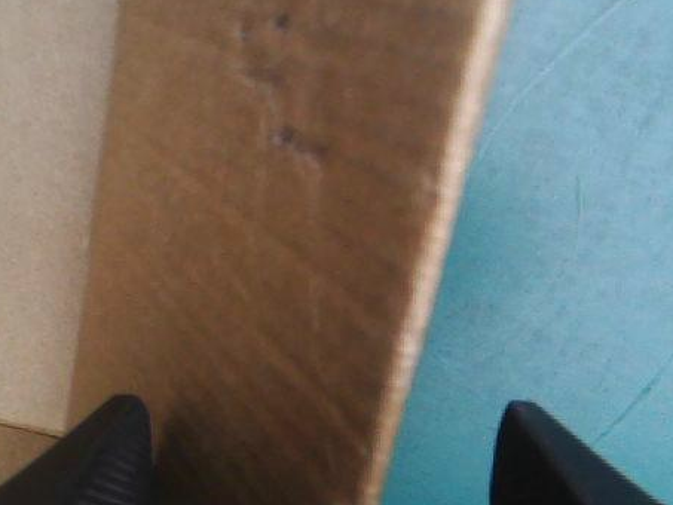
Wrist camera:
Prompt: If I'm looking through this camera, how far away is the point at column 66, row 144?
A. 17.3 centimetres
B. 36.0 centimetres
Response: A

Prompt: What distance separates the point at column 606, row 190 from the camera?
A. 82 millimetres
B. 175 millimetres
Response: B

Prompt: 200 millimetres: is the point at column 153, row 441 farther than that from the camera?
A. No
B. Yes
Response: A

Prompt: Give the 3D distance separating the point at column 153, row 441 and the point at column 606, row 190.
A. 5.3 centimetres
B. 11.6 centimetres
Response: B

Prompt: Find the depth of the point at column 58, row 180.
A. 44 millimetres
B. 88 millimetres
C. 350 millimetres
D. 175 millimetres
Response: D

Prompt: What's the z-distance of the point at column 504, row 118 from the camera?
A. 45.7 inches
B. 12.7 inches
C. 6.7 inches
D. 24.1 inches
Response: C

